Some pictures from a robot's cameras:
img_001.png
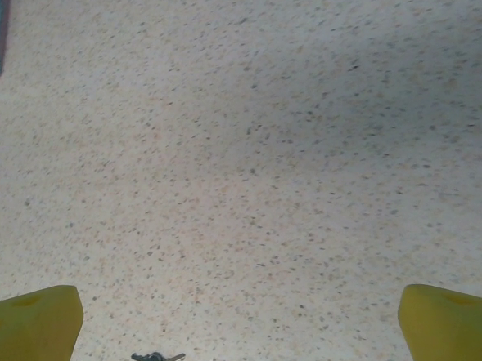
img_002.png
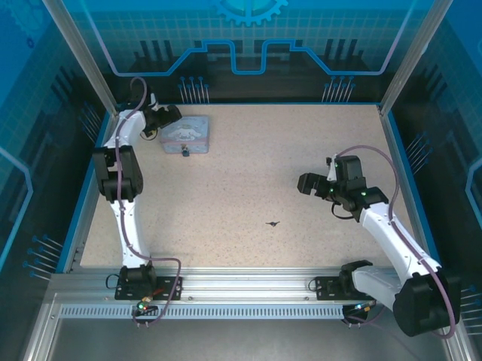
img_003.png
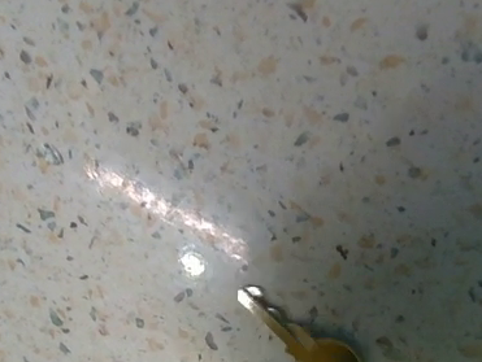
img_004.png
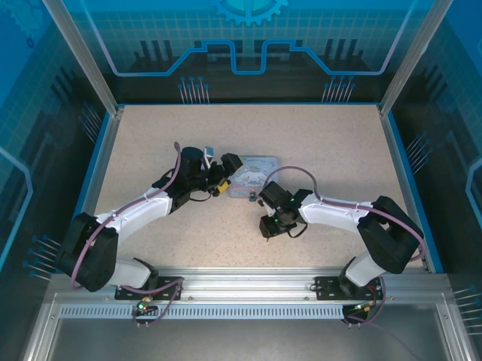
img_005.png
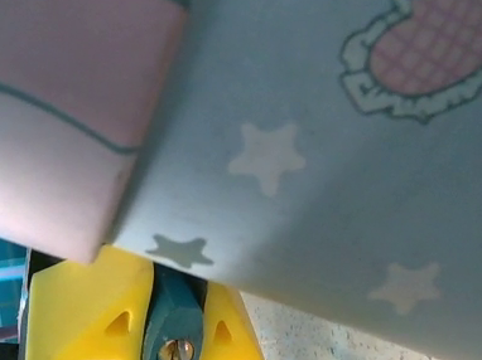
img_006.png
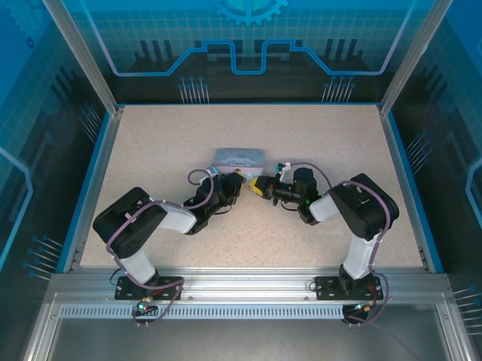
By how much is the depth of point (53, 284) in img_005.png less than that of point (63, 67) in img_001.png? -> 0.230 metres.
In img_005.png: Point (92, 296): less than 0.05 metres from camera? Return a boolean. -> False
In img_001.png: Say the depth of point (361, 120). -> About 0.218 metres.
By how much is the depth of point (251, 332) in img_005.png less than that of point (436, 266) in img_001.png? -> 0.074 metres.
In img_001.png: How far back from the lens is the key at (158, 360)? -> About 0.246 metres.
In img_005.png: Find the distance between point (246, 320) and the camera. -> About 0.113 metres.
